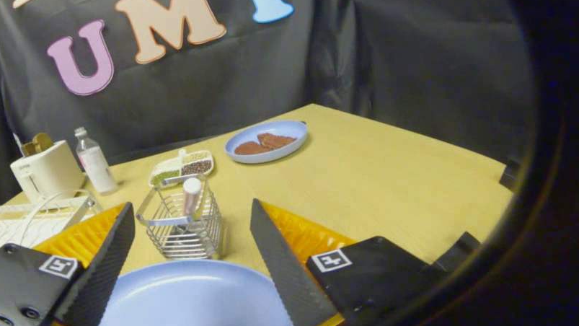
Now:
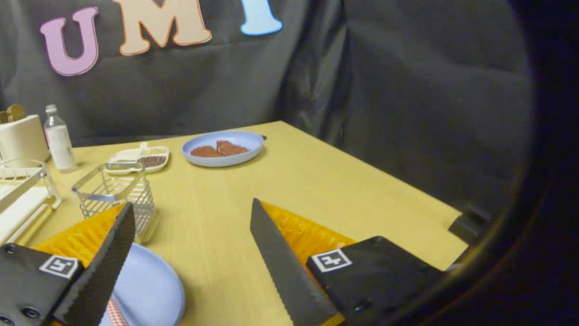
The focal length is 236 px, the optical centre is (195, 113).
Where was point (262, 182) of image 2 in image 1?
[318, 170]
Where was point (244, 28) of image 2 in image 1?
[256, 17]
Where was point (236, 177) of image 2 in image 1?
[290, 168]
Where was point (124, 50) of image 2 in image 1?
[140, 58]
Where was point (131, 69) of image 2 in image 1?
[150, 77]
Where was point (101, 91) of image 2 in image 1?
[125, 103]
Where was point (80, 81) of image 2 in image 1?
[100, 98]
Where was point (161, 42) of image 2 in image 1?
[177, 45]
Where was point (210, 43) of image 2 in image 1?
[225, 37]
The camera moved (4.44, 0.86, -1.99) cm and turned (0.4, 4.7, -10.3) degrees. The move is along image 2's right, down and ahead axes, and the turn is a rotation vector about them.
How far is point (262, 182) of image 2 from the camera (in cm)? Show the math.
In image 1: (318, 170)
Lens distortion: too large to triangulate
Depth ≈ 41.4 cm
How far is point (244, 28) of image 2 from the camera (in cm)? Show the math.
In image 1: (256, 17)
Lens distortion: too large to triangulate
Depth ≈ 86.9 cm
